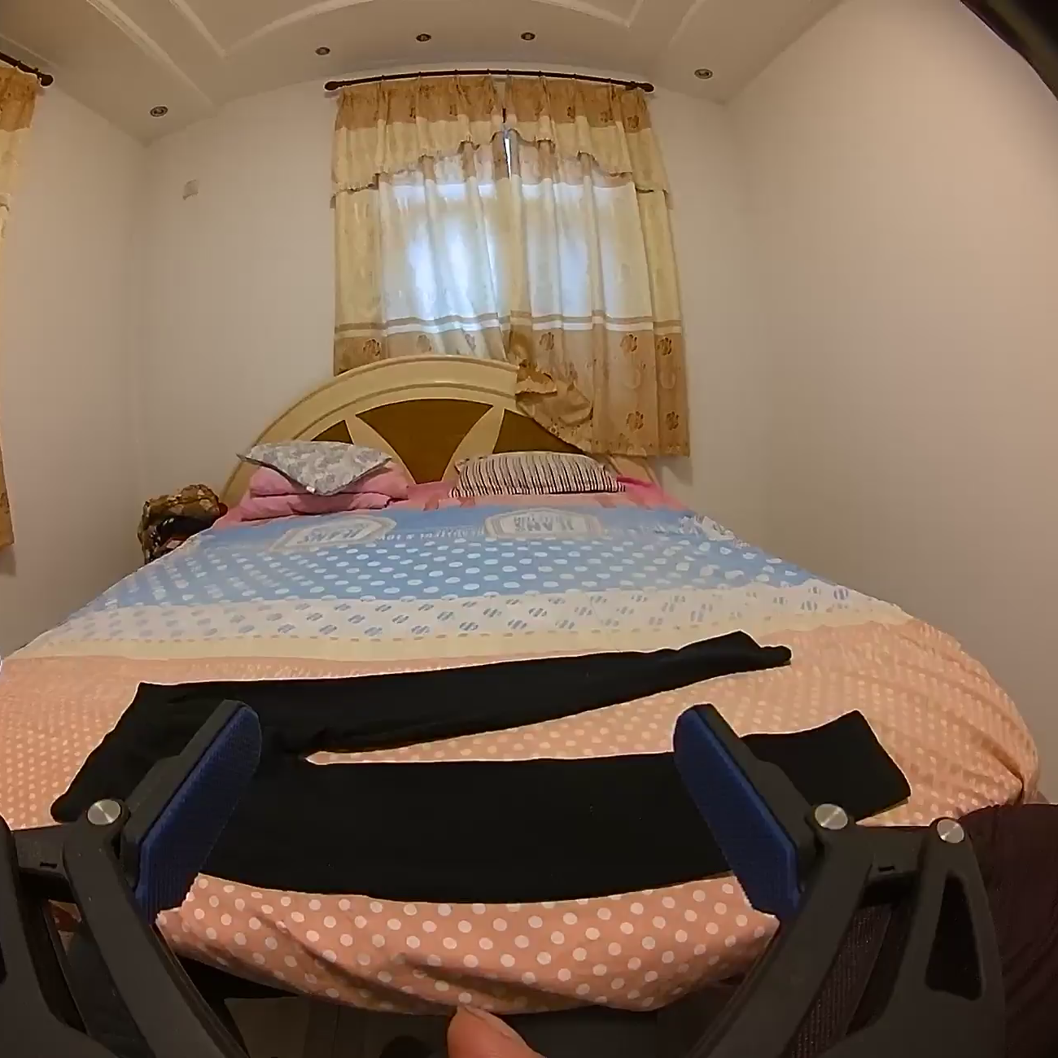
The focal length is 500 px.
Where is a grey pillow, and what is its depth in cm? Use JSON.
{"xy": [321, 468], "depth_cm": 157.7}
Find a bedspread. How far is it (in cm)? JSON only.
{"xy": [394, 589], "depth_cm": 92.8}
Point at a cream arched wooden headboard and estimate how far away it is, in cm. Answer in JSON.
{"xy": [435, 413], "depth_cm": 200.6}
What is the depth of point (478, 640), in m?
0.71
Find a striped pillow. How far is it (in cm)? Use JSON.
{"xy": [511, 472], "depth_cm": 179.4}
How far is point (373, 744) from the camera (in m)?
0.46
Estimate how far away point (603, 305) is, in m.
1.87
